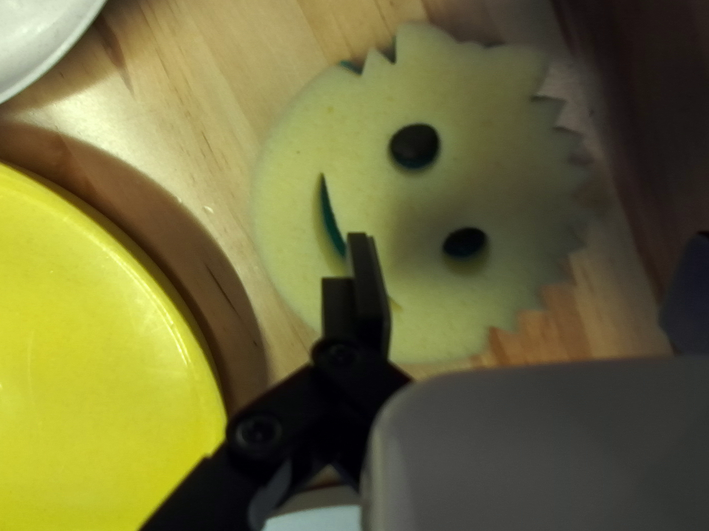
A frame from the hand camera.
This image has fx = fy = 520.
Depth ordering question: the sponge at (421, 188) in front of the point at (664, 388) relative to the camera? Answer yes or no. no
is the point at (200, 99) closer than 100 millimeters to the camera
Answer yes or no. no
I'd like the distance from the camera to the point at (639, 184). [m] 0.186 meters
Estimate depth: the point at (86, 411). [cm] 23.8 centimeters
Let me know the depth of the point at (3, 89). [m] 0.161 meters
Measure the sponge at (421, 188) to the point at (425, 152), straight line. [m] 0.011 meters
